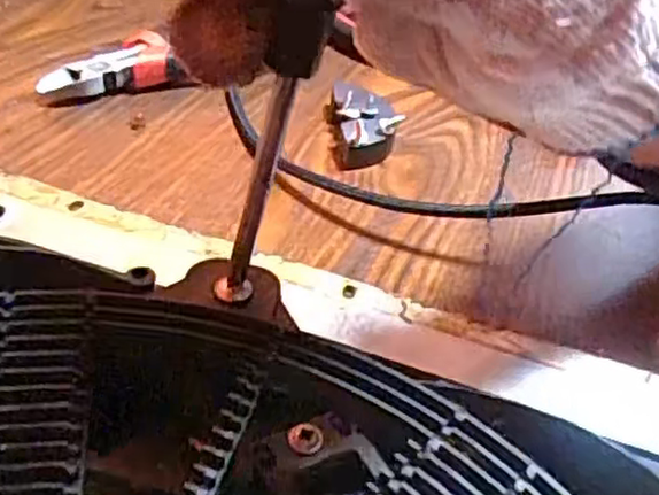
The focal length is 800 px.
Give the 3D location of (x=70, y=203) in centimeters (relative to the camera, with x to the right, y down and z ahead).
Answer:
(-10.5, -1.8, 32.3)

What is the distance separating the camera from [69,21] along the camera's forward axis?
1.491 feet

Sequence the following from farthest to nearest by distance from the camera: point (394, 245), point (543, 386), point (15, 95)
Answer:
point (15, 95) → point (394, 245) → point (543, 386)

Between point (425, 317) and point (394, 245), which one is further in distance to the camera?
point (394, 245)

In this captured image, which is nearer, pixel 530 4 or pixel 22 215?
pixel 530 4

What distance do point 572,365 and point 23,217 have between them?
214 millimetres

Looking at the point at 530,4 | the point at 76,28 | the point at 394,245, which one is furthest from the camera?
the point at 76,28

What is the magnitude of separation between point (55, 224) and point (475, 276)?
0.168 meters

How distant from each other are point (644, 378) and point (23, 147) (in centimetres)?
27.1

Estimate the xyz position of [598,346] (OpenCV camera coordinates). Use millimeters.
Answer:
(99, 36, 301)

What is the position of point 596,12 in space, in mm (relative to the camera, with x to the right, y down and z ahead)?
(51, -45, 150)

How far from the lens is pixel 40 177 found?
33.6 cm

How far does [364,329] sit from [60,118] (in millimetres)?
187

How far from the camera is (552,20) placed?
0.147m

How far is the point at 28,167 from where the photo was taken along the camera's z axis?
1.120 feet

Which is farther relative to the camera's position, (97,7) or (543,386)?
(97,7)

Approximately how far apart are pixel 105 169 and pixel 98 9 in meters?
0.173

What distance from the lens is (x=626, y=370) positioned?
0.290 metres

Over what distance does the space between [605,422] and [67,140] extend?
0.254 meters

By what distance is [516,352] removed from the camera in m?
0.292

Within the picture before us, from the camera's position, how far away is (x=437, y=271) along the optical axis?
12.76 inches

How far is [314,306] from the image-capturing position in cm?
29.9

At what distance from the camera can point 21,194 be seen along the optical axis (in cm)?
32.4
